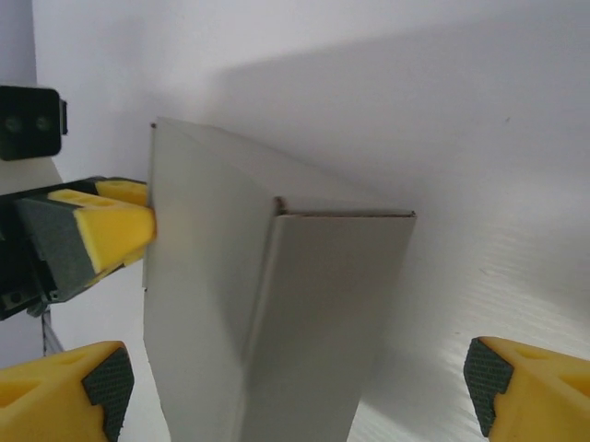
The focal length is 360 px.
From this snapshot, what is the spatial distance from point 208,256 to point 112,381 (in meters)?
0.041

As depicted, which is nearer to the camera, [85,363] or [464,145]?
[85,363]

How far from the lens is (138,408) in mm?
357

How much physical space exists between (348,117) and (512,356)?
101mm

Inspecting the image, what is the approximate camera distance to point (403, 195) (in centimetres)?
13.1

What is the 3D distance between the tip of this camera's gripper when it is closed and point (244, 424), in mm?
24

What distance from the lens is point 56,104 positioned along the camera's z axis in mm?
202

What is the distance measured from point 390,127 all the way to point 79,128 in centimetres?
38.5

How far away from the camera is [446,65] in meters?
0.116

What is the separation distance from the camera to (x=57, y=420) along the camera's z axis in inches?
2.64

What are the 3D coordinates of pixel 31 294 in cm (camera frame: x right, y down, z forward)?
(-14.3, 4.0, 19.2)

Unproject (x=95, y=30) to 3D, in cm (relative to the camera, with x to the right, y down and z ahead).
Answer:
(-18.8, -17.7, 33.3)

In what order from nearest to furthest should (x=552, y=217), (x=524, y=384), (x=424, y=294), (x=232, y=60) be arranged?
(x=524, y=384) → (x=552, y=217) → (x=424, y=294) → (x=232, y=60)

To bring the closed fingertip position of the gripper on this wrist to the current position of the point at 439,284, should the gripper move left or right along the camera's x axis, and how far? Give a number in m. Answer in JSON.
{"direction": "right", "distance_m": 0.049}

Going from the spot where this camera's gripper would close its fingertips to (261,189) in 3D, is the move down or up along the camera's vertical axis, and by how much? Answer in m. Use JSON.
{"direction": "up", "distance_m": 0.043}

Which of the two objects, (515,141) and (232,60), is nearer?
(515,141)

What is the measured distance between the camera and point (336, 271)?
0.090 metres

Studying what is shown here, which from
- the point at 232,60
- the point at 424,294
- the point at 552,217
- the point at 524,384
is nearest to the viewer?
the point at 524,384

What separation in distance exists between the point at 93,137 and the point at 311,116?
0.300 meters

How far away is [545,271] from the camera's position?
102 mm

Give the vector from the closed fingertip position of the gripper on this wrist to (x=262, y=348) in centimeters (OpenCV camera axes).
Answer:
(-0.9, -0.4, -0.6)

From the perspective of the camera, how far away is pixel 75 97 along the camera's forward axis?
397mm

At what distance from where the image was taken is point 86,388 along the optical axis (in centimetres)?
7.6

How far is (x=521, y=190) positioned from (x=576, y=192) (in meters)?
0.013

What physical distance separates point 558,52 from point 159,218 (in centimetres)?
15.7

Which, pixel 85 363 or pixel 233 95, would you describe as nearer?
pixel 85 363

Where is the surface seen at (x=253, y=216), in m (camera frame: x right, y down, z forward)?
(-0.010, -0.001, 0.084)
